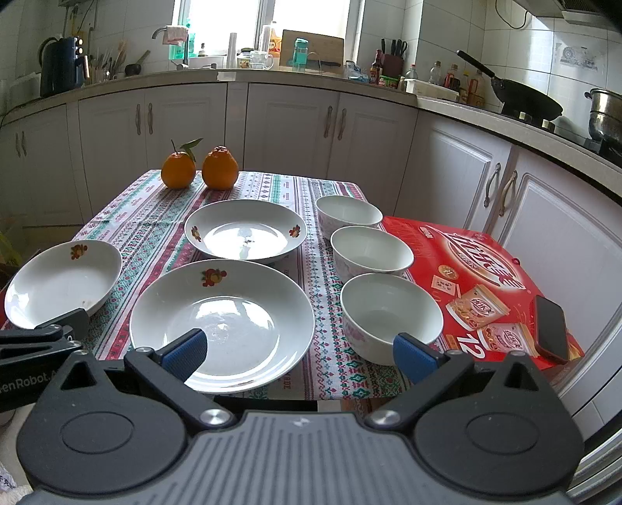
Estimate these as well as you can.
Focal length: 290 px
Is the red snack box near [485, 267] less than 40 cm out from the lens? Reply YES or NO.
NO
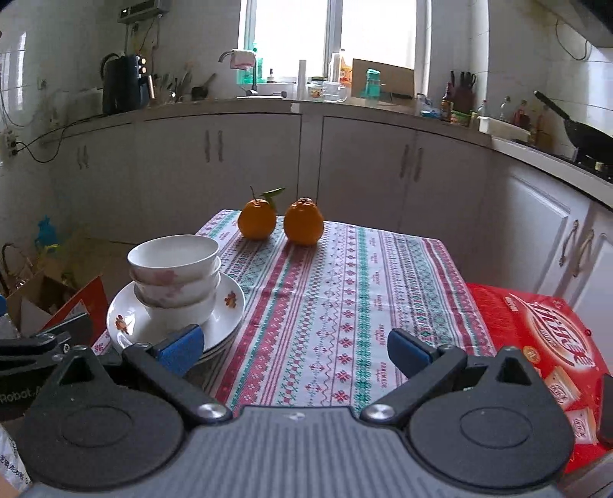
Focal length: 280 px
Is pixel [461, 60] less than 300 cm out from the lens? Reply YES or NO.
YES
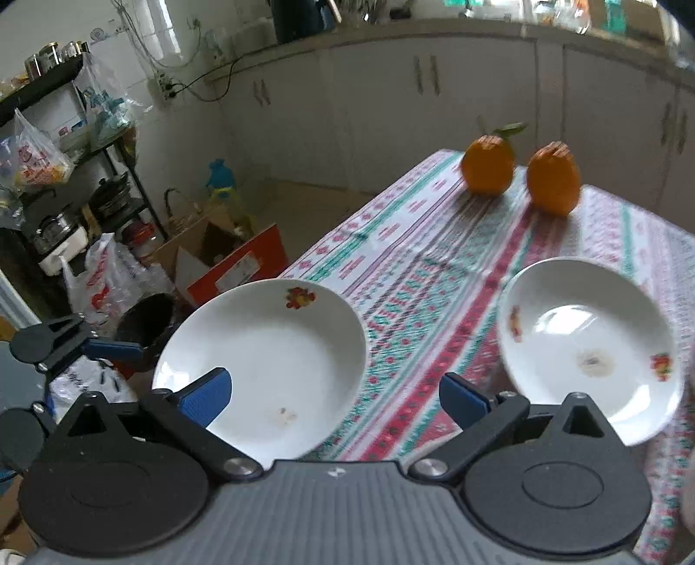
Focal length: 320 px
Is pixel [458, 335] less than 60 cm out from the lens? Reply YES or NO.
YES
